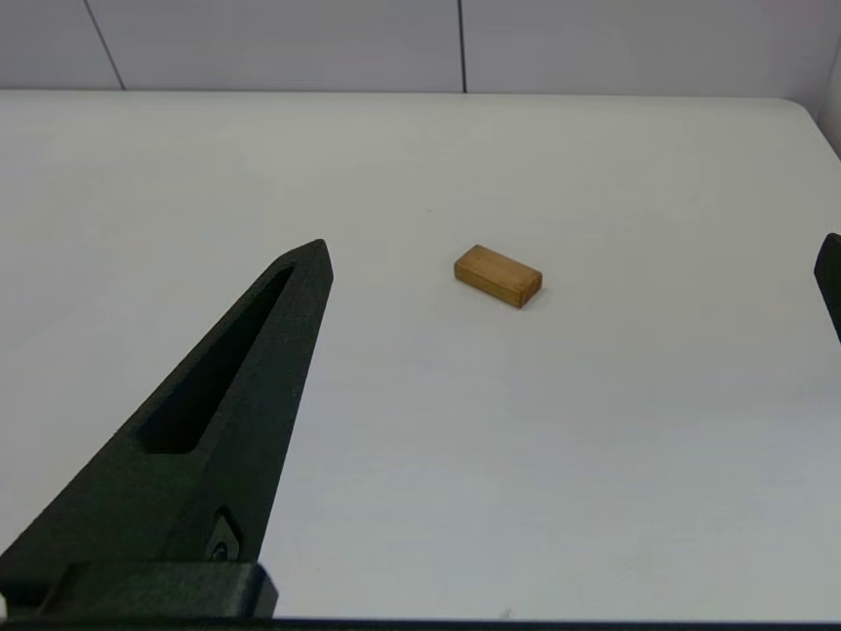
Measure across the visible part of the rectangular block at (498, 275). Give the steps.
Real size ~ 6.3 cm
Edge pixels: (459, 257), (536, 294)
Size in pixels = sqrt((536 - 459)**2 + (294 - 257)**2) = 85 px
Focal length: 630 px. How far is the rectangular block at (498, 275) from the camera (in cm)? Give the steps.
Depth = focal length * real size / size in pixels = 630 * 6.3 / 85 = 46.7 cm
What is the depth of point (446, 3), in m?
0.637
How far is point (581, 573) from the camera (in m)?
0.296
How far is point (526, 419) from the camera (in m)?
0.366
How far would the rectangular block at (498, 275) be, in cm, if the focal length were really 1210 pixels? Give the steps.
Depth = focal length * real size / size in pixels = 1210 * 6.3 / 85 = 89.7 cm
